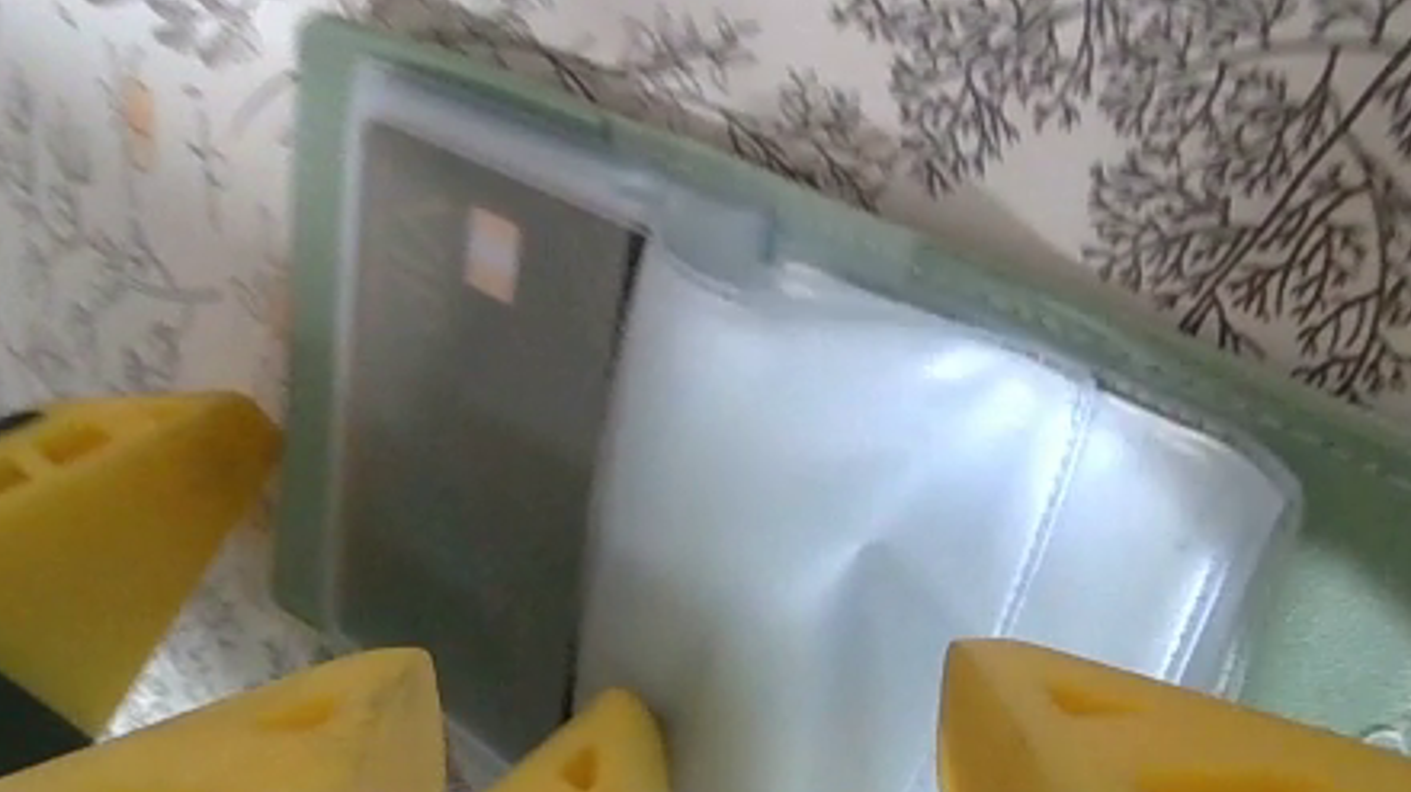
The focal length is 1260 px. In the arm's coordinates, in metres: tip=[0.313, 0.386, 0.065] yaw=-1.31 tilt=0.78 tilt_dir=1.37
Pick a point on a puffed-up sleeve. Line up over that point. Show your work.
Puffed-up sleeve: at (925, 549)
Where the gripper would land: (982, 530)
Gap right in the picture ≈ -0.007 m
Gap up in the picture ≈ -0.003 m
Picture right, in the arm's axes = (cos(yaw), sin(yaw)) = (cos(-1.31), sin(-1.31)) = (0.258, -0.966)
Picture up, in the arm's axes = (-sin(yaw), cos(yaw)) = (0.966, 0.258)
Move = gap right × picture right + gap up × picture up = -0.007 × (0.258, -0.966) + (-0.003) × (0.966, 0.258) = (-0.005, 0.006) m
New position = tip + move = (0.313, 0.386) + (-0.005, 0.006) = (0.308, 0.392) m
Distance to move = √((-0.005)² + 0.006²) = 0.008 m
Lined up to begin with (within 0.02 m)? 0.008 < 0.02, so yes
